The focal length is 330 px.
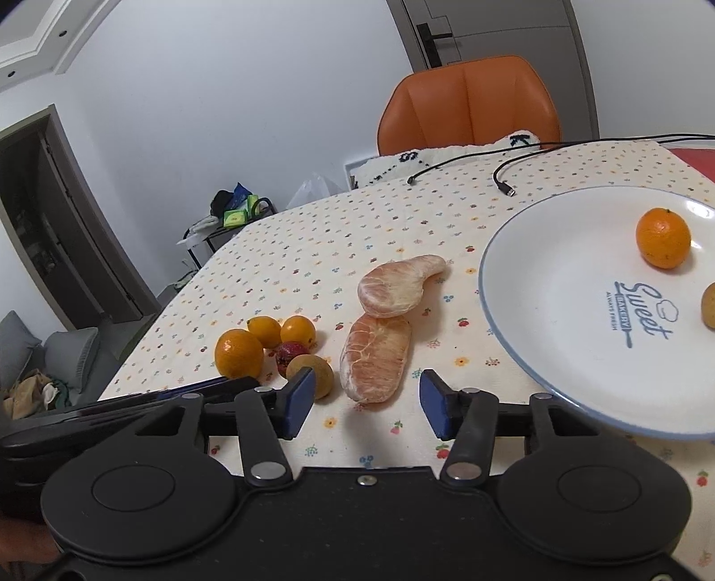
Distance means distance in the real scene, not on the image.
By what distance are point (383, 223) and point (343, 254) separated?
0.063m

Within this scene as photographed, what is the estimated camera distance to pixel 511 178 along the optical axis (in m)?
0.360

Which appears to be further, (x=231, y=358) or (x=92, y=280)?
(x=92, y=280)

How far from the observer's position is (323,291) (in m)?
0.292

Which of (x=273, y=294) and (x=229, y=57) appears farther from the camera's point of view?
(x=229, y=57)

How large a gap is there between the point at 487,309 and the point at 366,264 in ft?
0.553

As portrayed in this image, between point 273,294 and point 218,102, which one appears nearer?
point 273,294

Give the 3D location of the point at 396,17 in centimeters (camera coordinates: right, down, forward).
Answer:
(13.5, -129.8, 115.1)

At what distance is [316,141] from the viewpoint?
5.360 feet

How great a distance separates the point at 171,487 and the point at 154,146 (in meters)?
2.417

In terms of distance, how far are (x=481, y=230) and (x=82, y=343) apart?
5.352 ft

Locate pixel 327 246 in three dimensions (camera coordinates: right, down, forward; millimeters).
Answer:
(-45, -54, 366)

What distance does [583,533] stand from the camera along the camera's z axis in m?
0.034

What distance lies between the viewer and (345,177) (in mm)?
1734

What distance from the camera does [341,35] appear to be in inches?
49.42

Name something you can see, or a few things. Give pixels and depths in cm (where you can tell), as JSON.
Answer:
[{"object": "small orange", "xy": [663, 239]}, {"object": "white plate", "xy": [527, 250], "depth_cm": 19.7}]

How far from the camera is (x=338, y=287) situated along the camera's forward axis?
11.36 inches

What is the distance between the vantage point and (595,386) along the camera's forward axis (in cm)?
12.7
